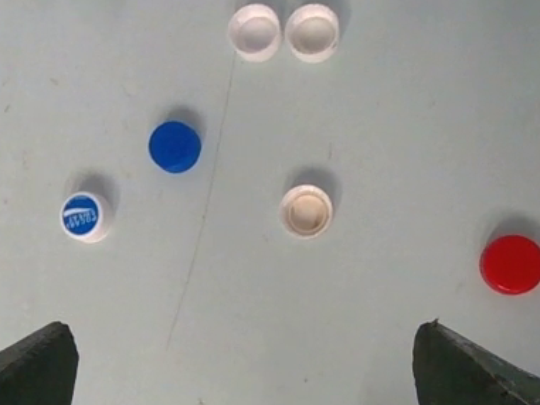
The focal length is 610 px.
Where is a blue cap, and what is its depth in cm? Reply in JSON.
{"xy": [175, 145], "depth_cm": 36.6}
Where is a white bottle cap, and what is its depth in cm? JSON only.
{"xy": [308, 210], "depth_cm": 35.3}
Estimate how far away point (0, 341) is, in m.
0.394
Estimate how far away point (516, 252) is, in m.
0.320
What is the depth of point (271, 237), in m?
0.359
